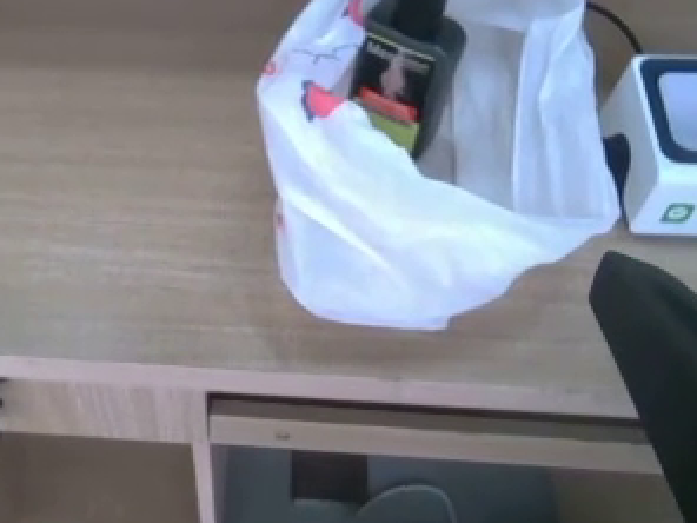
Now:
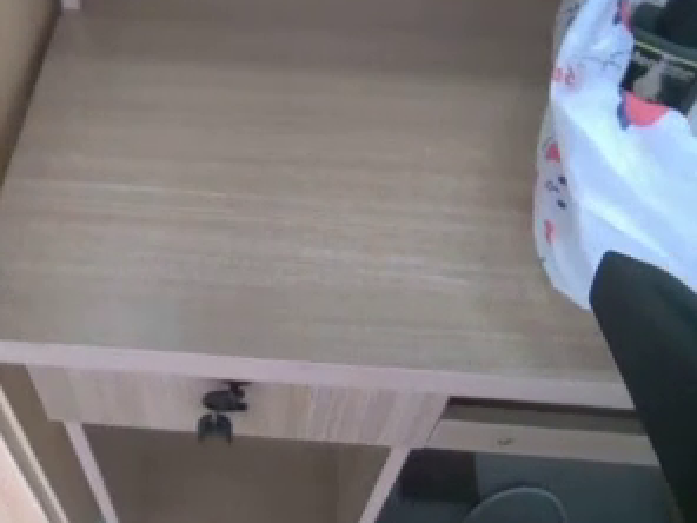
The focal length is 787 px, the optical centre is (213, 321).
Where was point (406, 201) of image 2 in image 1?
[167, 197]
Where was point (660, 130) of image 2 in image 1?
[335, 121]
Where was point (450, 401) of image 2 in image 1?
[209, 396]
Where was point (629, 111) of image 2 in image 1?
[311, 103]
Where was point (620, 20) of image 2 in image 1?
[349, 13]
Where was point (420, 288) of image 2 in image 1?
[163, 282]
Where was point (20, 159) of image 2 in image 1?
out of view
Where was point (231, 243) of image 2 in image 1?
out of view
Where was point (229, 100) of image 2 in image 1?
[13, 100]
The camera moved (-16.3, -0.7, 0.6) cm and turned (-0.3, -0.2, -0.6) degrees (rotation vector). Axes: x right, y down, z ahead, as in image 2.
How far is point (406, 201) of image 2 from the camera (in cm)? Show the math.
In image 1: (167, 197)
Lens distortion: small
With the camera's turn undone = (167, 197) rotated by (0.3, 0.2, 0.6) degrees = (171, 192)
Disparity in x = 171 - 406 = -235 px
Pixels from centre = 171 - 213 = -42 px
Depth = (focal length · move right - pixels from centre · move ahead) / disparity = (787 · (-16.3) - (-42) · 0.6) / (-235) = (-12828.1 - (-25.2)) / (-235) = -12802.9 / (-235) = 54.5 cm
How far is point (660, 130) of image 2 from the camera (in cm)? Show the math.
In image 1: (335, 121)
Lens distortion: small
With the camera's turn undone = (335, 121) rotated by (0.3, 0.2, 0.6) degrees = (340, 118)
Disparity in x = 340 - 660 = -320 px
Pixels from centre = 340 - 213 = 127 px
Depth = (focal length · move right - pixels from centre · move ahead) / disparity = (787 · (-16.3) - 127 · 0.6) / (-320) = (-12828.1 - 76.2) / (-320) = -12904.3 / (-320) = 40.3 cm
